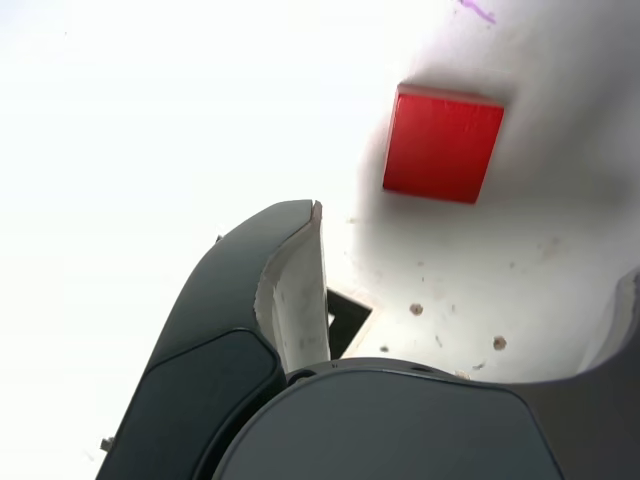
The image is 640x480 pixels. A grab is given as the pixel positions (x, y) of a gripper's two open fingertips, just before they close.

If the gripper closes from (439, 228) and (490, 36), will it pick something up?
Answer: Yes

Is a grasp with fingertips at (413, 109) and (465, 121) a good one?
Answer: No

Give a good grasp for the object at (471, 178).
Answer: [[365, 132], [503, 146]]

